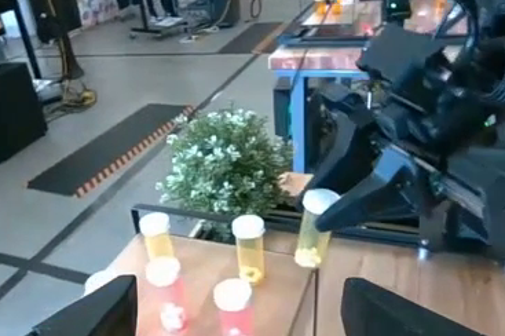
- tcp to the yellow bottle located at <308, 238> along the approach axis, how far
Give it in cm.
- 22.0 cm
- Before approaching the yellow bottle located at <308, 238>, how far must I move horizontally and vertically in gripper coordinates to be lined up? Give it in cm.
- right: 6.6 cm and down: 7.4 cm
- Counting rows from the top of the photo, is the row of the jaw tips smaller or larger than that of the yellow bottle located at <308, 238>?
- larger
